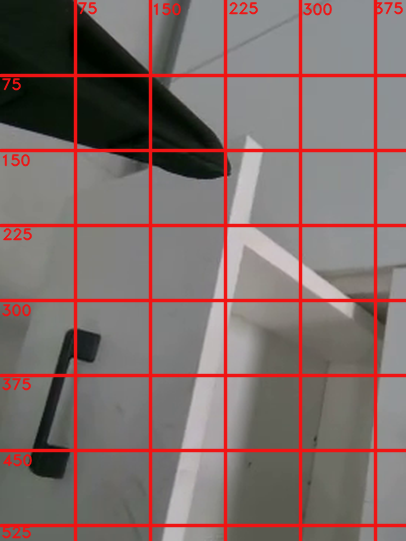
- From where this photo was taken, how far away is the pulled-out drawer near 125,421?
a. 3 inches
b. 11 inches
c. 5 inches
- b.
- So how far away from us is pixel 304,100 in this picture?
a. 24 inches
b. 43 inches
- a.
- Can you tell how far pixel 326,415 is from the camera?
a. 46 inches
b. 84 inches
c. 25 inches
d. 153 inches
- c.
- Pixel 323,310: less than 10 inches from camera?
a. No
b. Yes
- a.
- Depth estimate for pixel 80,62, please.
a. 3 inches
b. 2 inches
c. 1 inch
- a.
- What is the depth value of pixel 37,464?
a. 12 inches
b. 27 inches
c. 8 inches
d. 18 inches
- a.
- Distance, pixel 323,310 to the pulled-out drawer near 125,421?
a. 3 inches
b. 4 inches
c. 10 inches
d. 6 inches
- c.
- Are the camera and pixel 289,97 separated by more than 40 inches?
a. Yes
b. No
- b.
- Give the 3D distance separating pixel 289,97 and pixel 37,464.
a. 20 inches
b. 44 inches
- a.
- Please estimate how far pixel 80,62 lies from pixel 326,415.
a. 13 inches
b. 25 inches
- b.
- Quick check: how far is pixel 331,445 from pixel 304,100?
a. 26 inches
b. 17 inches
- b.
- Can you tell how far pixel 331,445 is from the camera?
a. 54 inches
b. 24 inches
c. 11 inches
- b.
